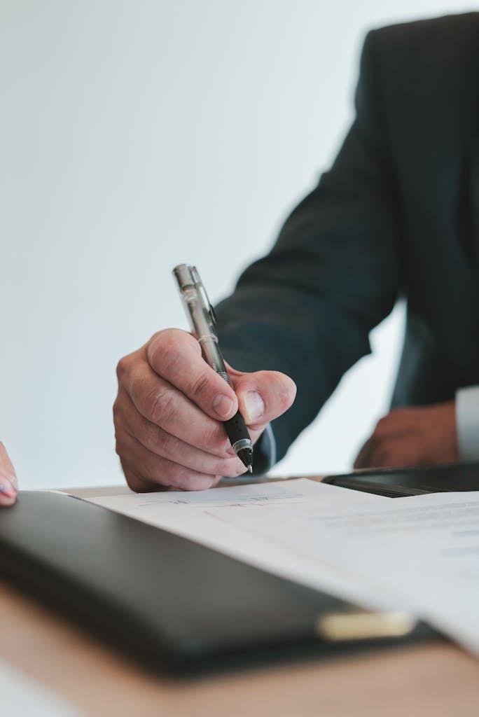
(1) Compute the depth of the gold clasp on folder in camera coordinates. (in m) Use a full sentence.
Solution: The gold clasp on folder lies at roughly 0.651 meters from the camera.
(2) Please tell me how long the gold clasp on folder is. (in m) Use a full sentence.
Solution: Along its longest axis, the gold clasp on folder measures 0.052 meters.
